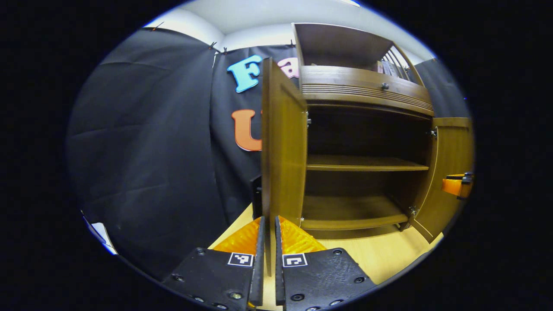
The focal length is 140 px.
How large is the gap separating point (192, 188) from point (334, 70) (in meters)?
0.918

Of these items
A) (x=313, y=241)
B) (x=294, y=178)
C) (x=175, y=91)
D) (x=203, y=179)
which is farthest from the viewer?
(x=203, y=179)

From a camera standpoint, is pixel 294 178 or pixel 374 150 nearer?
pixel 294 178

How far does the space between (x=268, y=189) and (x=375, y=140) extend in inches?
26.46

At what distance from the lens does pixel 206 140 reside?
2.507 feet

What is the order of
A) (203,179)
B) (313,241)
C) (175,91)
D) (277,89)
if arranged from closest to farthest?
(313,241) → (277,89) → (175,91) → (203,179)

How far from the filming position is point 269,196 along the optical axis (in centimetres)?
14.5

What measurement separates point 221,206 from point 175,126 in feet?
2.200

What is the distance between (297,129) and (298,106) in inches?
2.05

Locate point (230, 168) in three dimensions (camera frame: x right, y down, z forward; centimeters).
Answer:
(-27.4, 7.6, 80.9)

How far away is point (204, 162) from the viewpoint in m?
0.762

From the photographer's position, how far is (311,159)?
1.624 feet

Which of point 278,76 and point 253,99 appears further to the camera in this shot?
point 253,99

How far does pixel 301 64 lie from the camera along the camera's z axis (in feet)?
1.146

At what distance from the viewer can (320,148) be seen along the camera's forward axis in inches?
24.79

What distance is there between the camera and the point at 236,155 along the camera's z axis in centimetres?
78.9

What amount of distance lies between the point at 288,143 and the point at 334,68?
342mm

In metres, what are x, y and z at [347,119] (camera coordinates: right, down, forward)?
(0.339, -0.205, 0.568)

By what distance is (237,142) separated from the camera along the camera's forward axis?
0.781 m

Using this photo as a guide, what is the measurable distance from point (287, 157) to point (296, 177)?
77mm

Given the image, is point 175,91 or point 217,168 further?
point 217,168

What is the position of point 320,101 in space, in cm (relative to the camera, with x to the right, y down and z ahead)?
(12.2, -17.1, 33.4)

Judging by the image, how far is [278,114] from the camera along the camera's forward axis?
153 mm
